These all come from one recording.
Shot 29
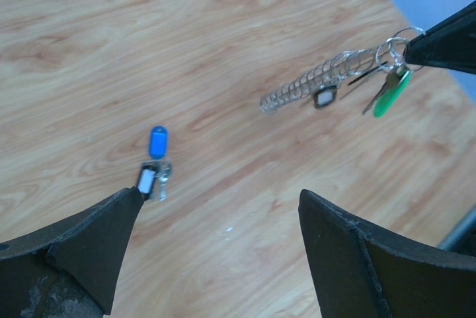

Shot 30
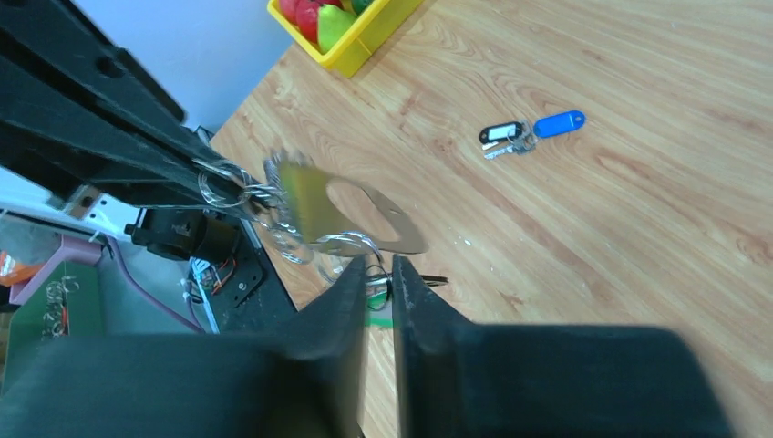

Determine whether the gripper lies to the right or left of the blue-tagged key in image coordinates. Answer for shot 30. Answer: left
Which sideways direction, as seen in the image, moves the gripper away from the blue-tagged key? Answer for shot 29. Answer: right
